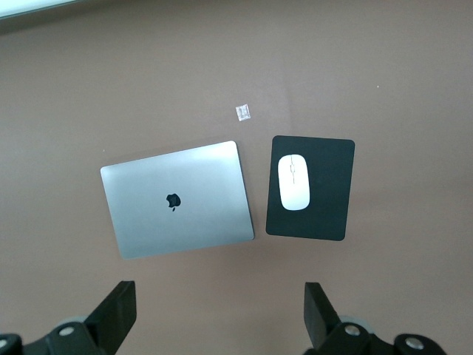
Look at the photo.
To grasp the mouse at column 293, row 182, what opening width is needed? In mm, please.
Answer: about 59 millimetres
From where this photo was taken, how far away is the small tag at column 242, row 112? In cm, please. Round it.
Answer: about 58 centimetres
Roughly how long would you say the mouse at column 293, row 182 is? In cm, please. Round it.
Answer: about 11 centimetres
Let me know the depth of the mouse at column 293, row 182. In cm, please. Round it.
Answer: about 57 centimetres
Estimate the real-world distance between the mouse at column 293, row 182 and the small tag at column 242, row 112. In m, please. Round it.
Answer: about 0.17 metres
